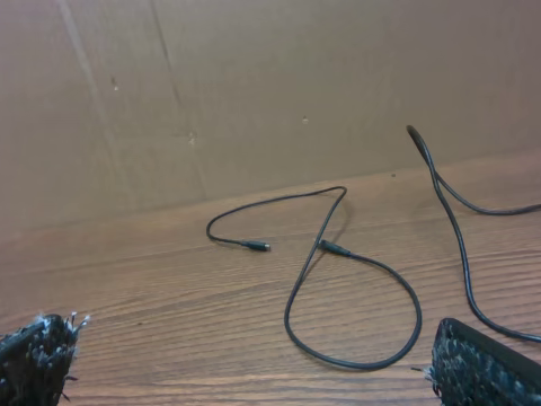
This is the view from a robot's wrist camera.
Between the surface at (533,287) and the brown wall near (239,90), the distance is 45.0 cm.
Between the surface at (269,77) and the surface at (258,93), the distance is 3.0 cm.
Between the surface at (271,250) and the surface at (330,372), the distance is 19.7 cm.
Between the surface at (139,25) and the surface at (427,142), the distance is 48.5 cm.
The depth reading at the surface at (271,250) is 47.1 cm.
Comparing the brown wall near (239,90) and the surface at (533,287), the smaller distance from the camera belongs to the surface at (533,287).
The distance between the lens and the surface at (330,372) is 29.4 cm.
